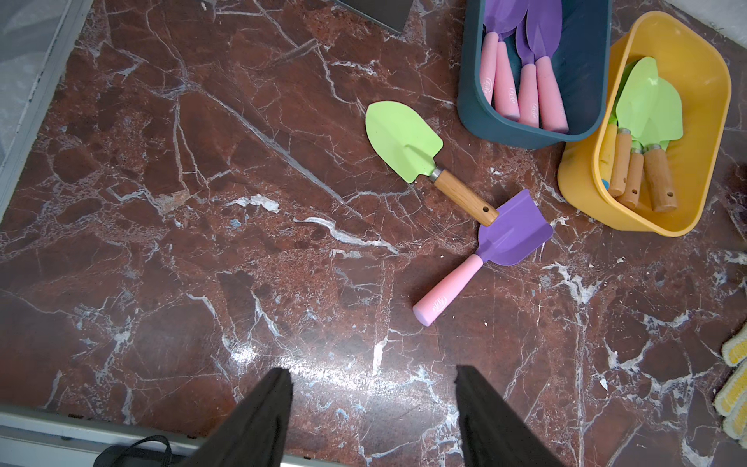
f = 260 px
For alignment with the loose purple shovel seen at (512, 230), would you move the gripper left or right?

right

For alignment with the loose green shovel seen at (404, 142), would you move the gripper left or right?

right

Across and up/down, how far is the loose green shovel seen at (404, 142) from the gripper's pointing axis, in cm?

4.0 centimeters to the right; 3.6 centimeters up

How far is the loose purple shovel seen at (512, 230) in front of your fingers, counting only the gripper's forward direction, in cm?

about 23.5 centimeters

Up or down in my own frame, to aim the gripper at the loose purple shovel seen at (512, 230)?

down

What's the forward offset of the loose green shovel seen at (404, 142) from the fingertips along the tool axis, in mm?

about 271 millimeters

